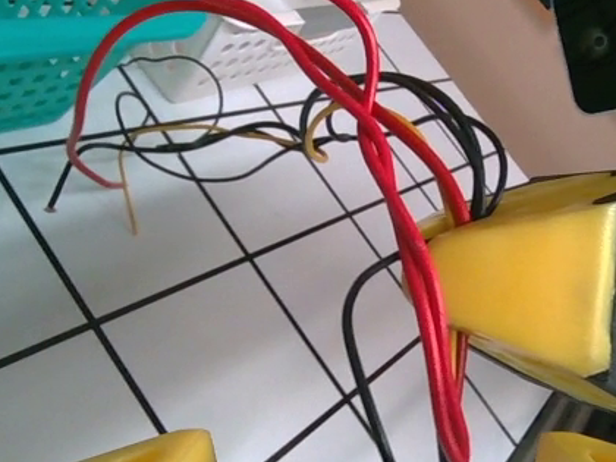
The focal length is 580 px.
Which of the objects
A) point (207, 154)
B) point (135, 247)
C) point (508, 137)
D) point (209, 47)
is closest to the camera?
point (135, 247)

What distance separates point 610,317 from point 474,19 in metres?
0.644

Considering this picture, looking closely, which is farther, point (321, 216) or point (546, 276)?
point (321, 216)

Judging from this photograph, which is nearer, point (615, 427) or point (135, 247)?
point (135, 247)

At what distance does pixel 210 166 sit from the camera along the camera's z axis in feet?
1.224

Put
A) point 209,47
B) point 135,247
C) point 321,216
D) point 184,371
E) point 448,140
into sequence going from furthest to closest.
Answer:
1. point 448,140
2. point 321,216
3. point 209,47
4. point 135,247
5. point 184,371

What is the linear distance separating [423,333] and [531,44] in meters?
0.623

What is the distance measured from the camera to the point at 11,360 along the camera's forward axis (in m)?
0.250

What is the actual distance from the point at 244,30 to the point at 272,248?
12.8cm

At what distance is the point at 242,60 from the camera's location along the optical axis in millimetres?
383

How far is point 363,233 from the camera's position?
0.416m

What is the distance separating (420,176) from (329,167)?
4.05 inches

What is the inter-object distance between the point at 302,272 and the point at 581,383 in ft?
0.854

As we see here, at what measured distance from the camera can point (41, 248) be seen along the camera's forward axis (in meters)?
0.284

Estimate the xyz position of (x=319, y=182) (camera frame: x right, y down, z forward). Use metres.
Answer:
(0.009, -0.035, 0.421)

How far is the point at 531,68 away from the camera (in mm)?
647

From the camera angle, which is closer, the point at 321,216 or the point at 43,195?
the point at 43,195

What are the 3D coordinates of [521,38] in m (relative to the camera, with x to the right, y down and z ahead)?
(0.244, -0.220, 0.647)

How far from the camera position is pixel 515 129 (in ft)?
2.222

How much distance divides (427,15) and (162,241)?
20.56 inches

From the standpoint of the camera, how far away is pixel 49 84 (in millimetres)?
267

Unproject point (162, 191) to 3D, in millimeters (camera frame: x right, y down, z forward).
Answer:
(-82, -22, 341)

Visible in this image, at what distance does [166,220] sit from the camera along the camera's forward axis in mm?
332
